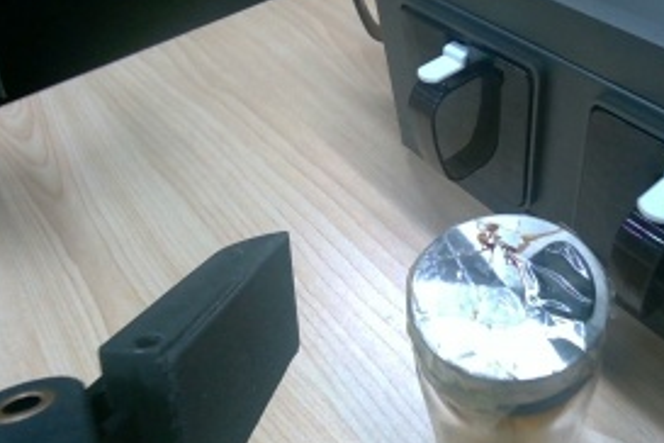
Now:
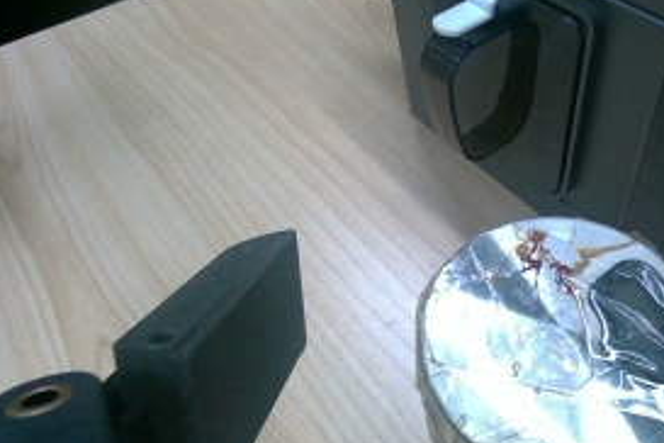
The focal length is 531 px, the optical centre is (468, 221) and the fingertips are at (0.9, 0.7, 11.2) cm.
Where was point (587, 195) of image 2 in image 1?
[546, 206]
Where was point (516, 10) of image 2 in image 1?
[484, 61]
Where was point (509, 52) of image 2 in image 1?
[480, 93]
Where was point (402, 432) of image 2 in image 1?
[398, 403]
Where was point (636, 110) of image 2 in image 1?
[574, 138]
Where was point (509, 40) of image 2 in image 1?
[480, 83]
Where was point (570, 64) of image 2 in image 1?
[524, 103]
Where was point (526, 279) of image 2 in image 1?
[484, 256]
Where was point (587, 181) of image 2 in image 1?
[545, 195]
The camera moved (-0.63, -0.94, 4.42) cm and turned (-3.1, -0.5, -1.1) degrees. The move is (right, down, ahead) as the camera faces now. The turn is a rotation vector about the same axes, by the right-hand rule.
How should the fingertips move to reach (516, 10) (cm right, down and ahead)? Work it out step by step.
Match in image 1: (484, 61)
Lens distortion: small
With the camera's turn undone = (484, 61) rotated by (3.1, 0.5, 1.1) degrees = (492, 29)
Disparity in x = 492 − 516 = -24 px
Pixels from centre = 492 − 468 = 24 px
Depth = (focal length × move right − pixels from centre × move ahead) ÷ disparity = (531 × (-0.63) − 24 × 4.42) ÷ (-24) = (-334.53 − 106.08) ÷ (-24) = -440.61 ÷ (-24) = 18.4 cm
Right of the camera = (x − centre x) × depth ÷ focal length = (516 − 468) × 18.4 ÷ 531 = 1.7 cm
Down from the camera = (y − centre y) × depth ÷ focal length = (10 − 221) × 18.4 ÷ 531 = -7.3 cm
From the fingertips = (right, down, depth) − fingertips = (1.7, -7.3, 18.4) − (0.9, 0.7, 11.2) = (0.8, -8.0, 7.2) cm
Would closing now pinch that exact spot? no
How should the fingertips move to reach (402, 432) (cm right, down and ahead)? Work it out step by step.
Match in image 1: (398, 403)
Lens distortion: small
With the camera's turn undone = (398, 403) rotated by (3.1, 0.5, 1.1) degrees = (401, 370)
Disparity in y = 370 − 432 = -62 px
Pixels from centre = 370 − 221 = 149 px
Depth = (focal length × move down − pixels from centre × move ahead) ÷ disparity = (531 × (-0.94) − 149 × 4.42) ÷ (-62) = (-499.14 − 658.58) ÷ (-62) = -1157.72 ÷ (-62) = 18.7 cm
Right of the camera = (x − centre x) × depth ÷ focal length = (402 − 468) × 18.7 ÷ 531 = -2.3 cm
Down from the camera = (y − centre y) × depth ÷ focal length = (432 − 221) × 18.7 ÷ 531 = 7.4 cm
From the fingertips = (right, down, depth) − fingertips = (-2.3, 7.4, 18.7) − (0.9, 0.7, 11.2) = (-3.2, 6.7, 7.5) cm
Would closing now pinch that exact spot? no
